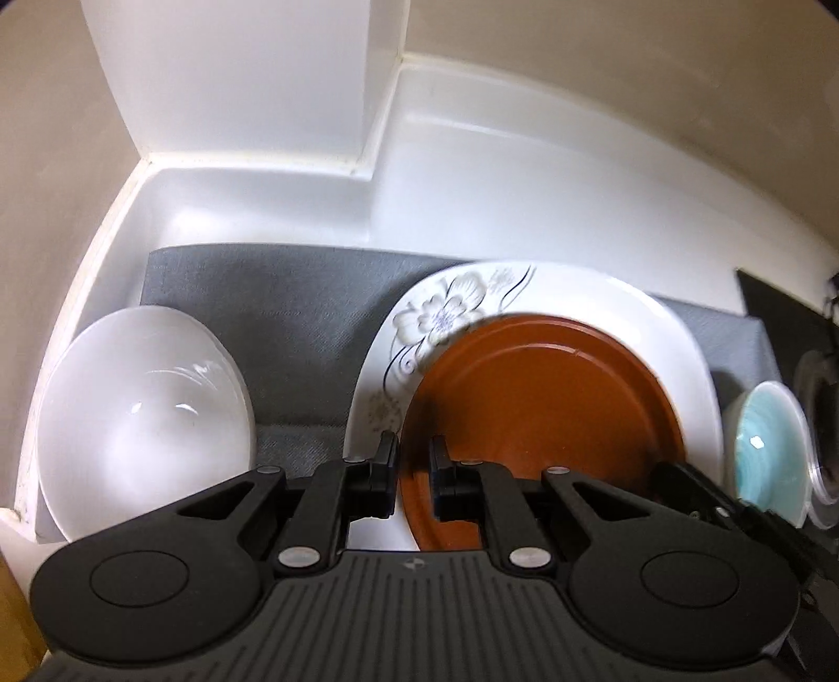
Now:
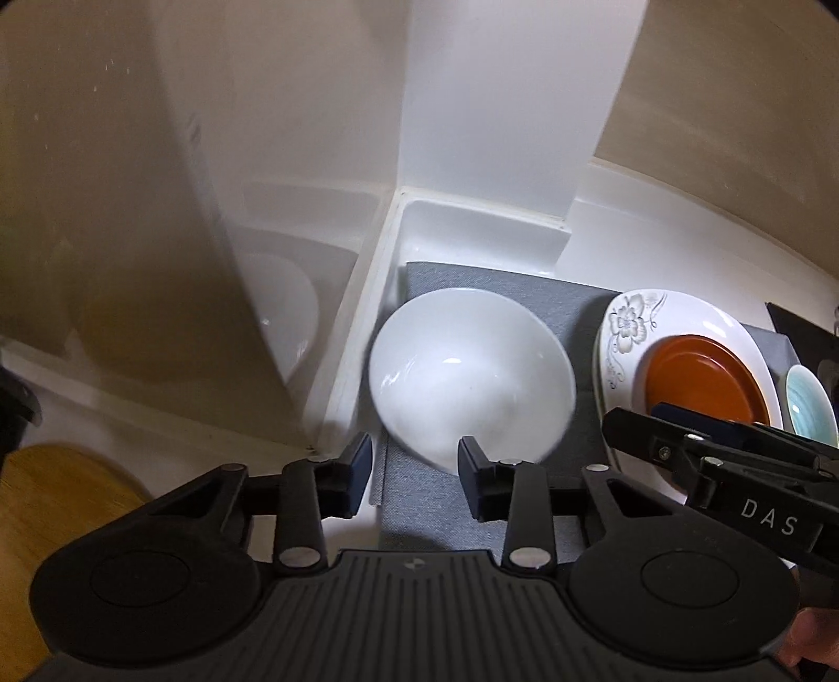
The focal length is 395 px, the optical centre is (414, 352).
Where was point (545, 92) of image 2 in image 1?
out of view
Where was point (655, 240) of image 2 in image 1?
[567, 176]
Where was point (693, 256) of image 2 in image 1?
[629, 201]
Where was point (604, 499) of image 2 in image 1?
on the gripper
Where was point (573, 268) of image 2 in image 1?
[397, 225]
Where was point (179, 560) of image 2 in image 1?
on the gripper
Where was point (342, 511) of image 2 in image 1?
on the gripper
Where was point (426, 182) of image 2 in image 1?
[166, 144]
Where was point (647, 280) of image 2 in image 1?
[535, 238]
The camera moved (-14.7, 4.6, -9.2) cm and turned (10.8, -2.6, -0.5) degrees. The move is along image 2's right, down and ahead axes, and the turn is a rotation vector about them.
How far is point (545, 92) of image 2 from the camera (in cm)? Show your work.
In image 1: out of view, so can't triangulate
Estimated depth ≈ 21.3 cm
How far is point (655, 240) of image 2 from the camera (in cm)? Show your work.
In image 1: (567, 176)
Lens distortion: too large to triangulate
Estimated depth ≈ 39.6 cm
